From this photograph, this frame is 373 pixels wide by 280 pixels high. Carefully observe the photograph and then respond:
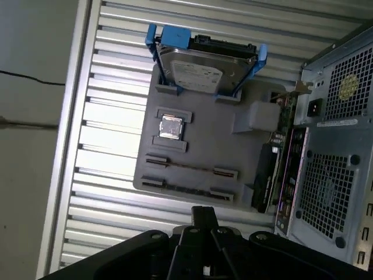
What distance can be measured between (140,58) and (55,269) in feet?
1.223

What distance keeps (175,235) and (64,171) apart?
326mm

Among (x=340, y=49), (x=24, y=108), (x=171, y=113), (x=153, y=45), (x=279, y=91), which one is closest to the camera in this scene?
(x=153, y=45)

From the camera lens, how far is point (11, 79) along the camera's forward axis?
1147 millimetres

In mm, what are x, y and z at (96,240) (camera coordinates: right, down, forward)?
(-148, 161, 377)

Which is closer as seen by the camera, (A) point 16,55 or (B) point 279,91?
(B) point 279,91

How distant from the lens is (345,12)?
1.214ft

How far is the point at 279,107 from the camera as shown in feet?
0.756

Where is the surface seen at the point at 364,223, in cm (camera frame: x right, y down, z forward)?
(15.9, 7.2, 20.5)

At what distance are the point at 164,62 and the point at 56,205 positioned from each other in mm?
295

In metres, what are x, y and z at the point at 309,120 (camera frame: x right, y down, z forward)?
(0.185, -0.034, 0.347)

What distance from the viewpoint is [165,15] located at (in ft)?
1.220

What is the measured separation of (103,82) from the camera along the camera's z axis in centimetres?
37.3

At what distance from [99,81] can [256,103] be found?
0.262 metres

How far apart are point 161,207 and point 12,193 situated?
1.159m

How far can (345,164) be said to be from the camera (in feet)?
0.774

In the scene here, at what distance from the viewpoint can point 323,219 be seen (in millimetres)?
251

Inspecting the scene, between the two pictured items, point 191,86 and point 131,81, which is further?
point 131,81

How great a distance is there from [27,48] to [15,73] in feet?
0.468

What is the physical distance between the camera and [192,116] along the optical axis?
1.199 ft

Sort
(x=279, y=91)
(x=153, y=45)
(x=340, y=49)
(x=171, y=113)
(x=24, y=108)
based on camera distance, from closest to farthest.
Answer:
(x=153, y=45), (x=340, y=49), (x=279, y=91), (x=171, y=113), (x=24, y=108)

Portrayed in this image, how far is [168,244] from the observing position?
0.107m

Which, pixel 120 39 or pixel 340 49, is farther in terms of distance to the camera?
pixel 120 39
